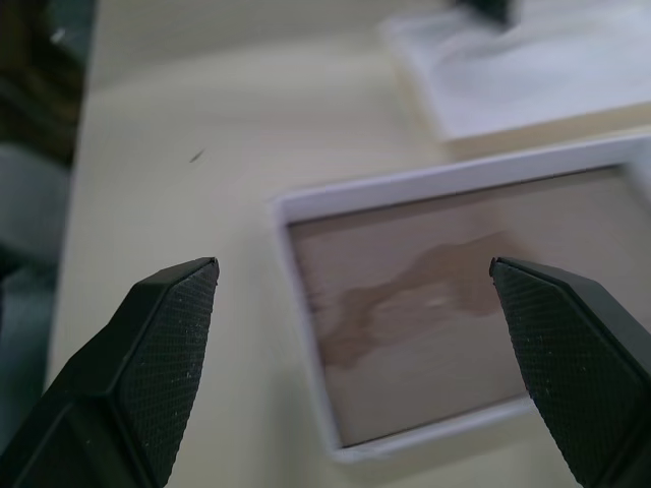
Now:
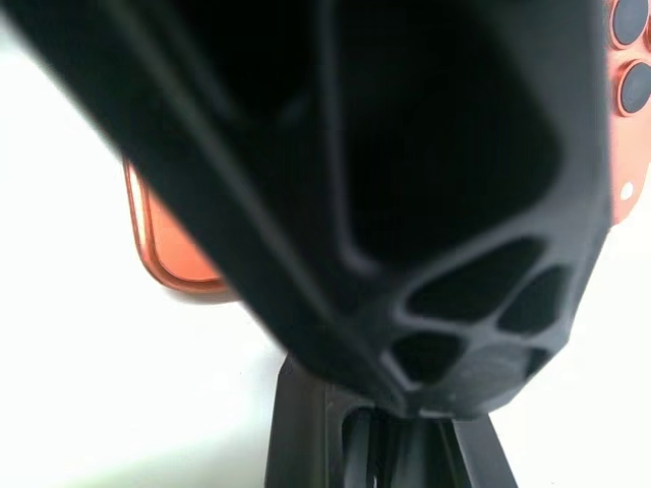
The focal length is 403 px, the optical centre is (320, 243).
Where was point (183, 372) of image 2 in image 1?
[355, 78]
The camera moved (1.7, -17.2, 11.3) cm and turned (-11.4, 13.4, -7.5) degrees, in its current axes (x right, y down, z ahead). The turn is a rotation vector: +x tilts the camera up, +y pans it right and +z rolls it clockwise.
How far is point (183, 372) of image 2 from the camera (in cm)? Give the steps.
Match in image 1: (355, 78)
Lens distortion: small
With the camera's turn undone = (355, 78) rotated by (11.4, -13.4, 7.5) degrees = (288, -25)
Parallax in y = -25 - 372 = -397 px
Pixels from centre = -25 - 243 = -268 px
Depth = (focal length * move down - pixels from centre * move ahead) / parallax = (403 * (-17.2) - (-268) * 11.3) / (-397) = (-6931.6 - (-3028.4)) / (-397) = -3903.2 / (-397) = 9.8 cm
